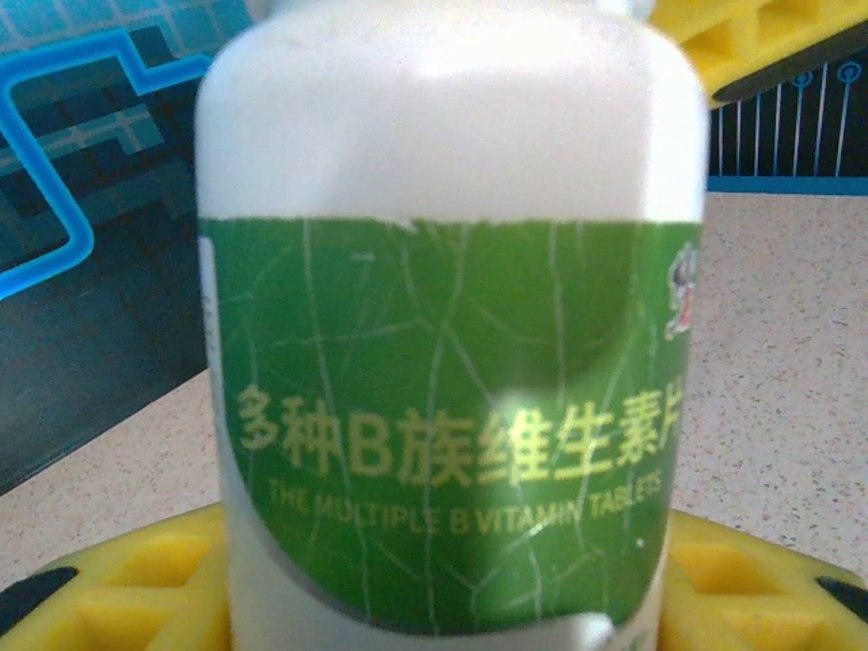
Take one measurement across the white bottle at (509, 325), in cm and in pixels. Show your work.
Real span ≈ 4.6 cm
Edges: (205, 325), (689, 325)
Apparent span = 689 − 205 = 484 px
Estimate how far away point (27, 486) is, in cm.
43.4
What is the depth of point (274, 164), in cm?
4.4
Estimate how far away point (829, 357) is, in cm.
31.1
